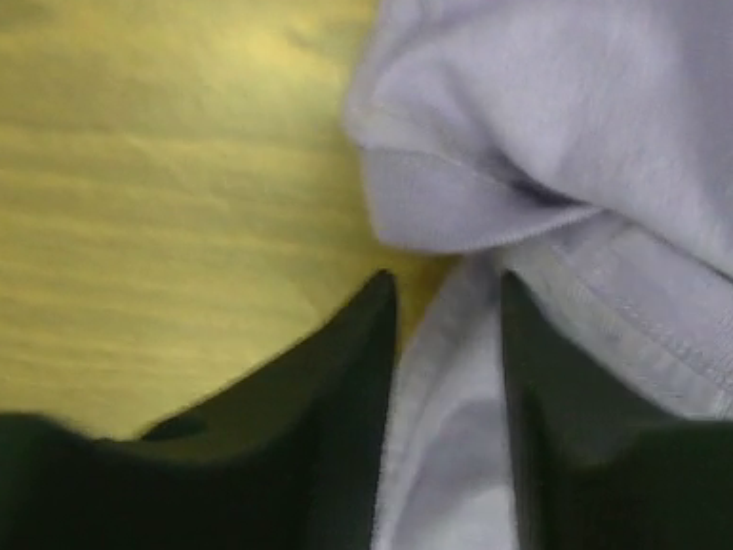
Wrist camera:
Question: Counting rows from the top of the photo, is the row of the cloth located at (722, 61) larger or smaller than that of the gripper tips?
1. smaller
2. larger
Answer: 1

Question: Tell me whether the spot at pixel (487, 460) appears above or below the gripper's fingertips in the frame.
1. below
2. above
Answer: 1

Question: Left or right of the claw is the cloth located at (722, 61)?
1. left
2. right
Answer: 2

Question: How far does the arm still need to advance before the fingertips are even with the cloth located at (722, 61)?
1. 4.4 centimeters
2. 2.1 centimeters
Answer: 2

